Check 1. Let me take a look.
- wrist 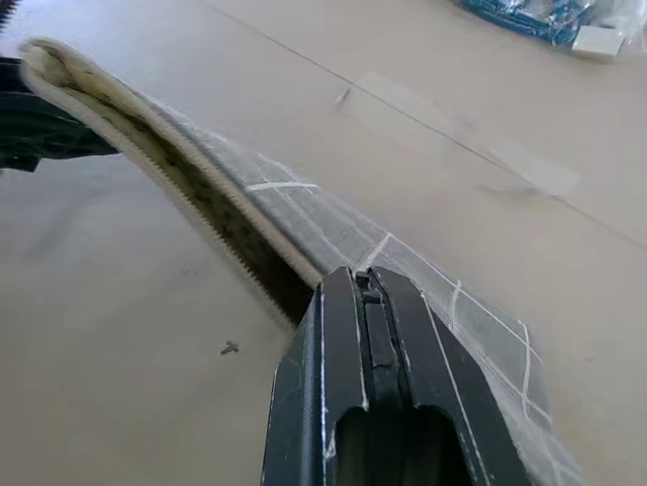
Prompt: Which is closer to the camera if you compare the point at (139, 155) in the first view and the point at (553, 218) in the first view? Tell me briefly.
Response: the point at (139, 155) in the first view

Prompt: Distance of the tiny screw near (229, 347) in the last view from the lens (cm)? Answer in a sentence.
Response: I'd say 18.6 cm.

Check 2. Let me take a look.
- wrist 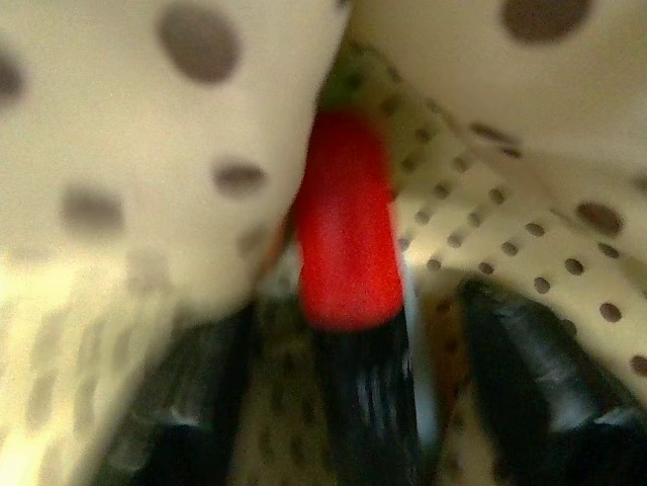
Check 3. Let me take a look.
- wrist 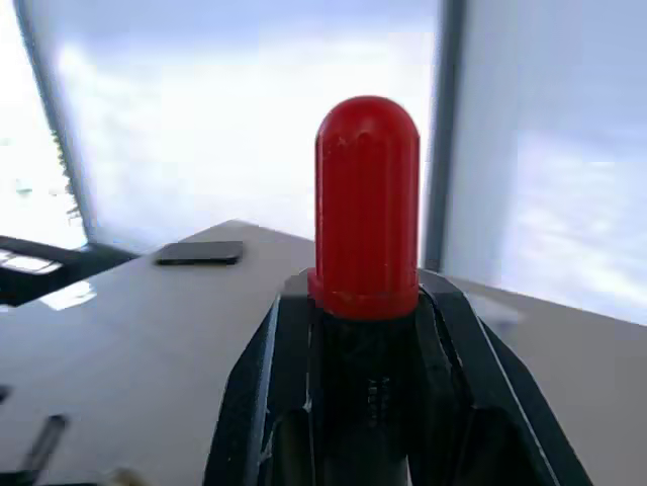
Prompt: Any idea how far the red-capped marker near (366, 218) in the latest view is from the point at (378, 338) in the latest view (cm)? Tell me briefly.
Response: Around 2.1 cm, point to point.

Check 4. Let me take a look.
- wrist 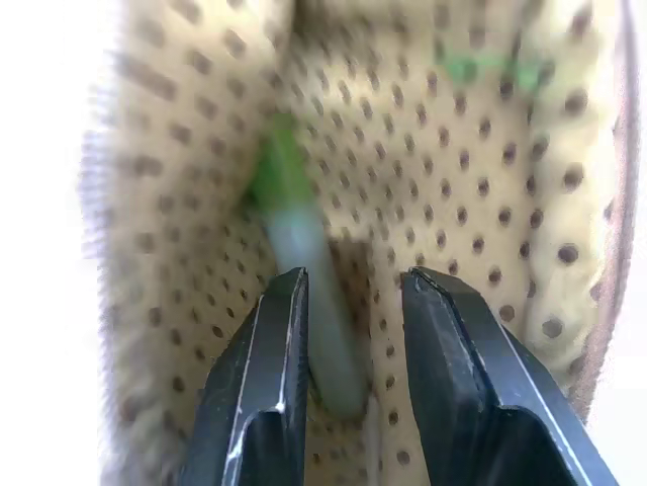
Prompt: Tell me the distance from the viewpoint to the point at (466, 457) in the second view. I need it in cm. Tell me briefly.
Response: About 8.4 cm from the camera.

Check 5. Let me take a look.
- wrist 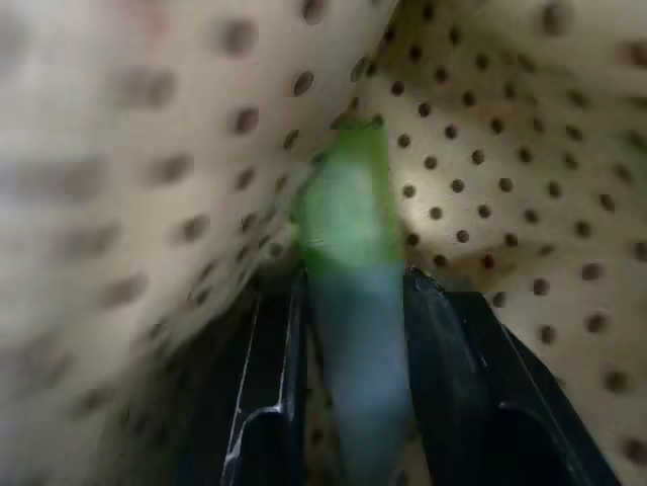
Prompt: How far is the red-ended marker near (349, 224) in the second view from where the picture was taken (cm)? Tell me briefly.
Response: Roughly 7.8 cm.

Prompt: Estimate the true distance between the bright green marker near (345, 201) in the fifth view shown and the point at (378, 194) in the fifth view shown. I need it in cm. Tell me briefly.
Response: Just about 0.8 cm.

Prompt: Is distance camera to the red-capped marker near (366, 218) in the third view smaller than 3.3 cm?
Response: no

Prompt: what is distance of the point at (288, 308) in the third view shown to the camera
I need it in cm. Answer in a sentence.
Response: The depth is 7.1 cm.

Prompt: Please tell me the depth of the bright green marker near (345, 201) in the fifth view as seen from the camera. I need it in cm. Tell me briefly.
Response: 9.3 cm.

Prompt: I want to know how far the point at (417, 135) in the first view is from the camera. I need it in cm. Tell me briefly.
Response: Roughly 29.6 cm from the viewpoint.

